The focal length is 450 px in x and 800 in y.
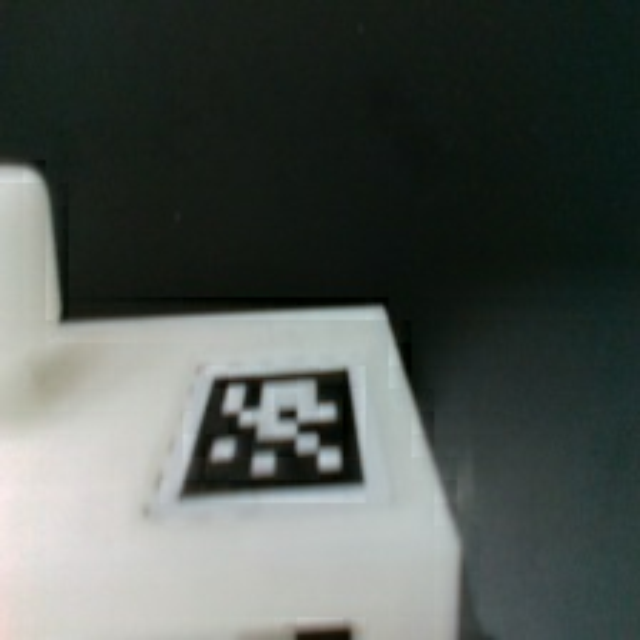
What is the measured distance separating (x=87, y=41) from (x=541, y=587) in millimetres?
113

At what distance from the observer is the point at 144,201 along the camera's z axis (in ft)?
0.29

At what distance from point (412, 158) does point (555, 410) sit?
0.04m

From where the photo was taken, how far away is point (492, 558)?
0.10 meters

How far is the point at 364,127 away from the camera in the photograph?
0.281 ft

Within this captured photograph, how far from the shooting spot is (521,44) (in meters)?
0.08

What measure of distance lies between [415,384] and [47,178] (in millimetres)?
76

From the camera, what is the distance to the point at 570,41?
8.4 centimetres

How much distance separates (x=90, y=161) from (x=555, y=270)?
0.300 feet

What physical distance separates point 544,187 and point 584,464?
0.118ft

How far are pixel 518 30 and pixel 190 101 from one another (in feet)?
0.20

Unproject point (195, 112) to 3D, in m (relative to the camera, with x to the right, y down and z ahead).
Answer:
(-0.024, -0.021, 0.085)

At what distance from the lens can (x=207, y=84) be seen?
0.276ft

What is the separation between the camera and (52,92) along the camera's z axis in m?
0.08

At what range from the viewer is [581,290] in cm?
9.1

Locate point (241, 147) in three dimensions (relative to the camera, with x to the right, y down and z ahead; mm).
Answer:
(-16, -18, 86)

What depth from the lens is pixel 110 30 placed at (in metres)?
0.08

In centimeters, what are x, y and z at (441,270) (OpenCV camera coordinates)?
(2.3, -0.5, 9.0)

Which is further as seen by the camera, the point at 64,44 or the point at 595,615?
the point at 595,615
